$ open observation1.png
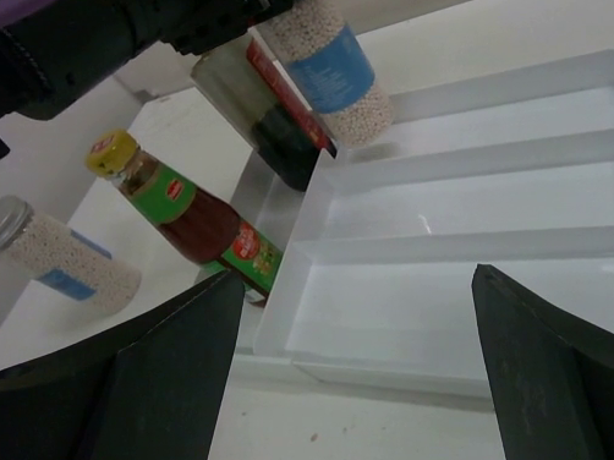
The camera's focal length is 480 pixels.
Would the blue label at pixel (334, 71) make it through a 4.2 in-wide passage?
Yes.
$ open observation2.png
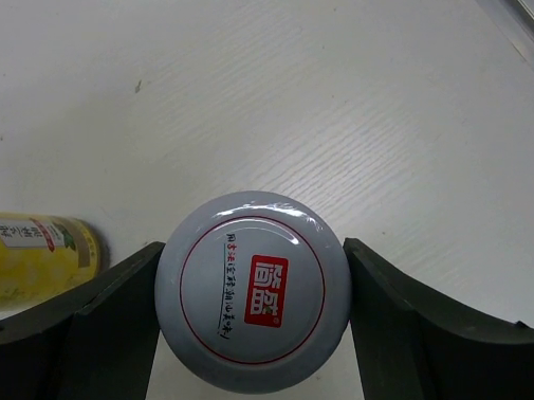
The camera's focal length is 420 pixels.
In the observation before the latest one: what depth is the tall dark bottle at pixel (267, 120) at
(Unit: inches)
16.5
